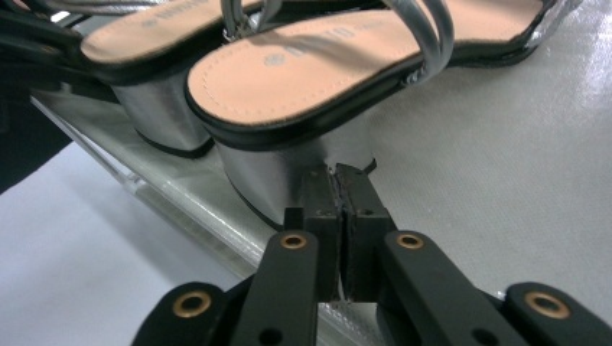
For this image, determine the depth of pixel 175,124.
18.3cm
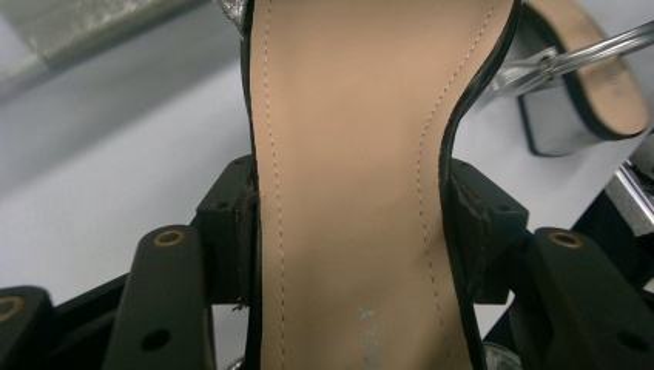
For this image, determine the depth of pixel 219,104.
19.6cm
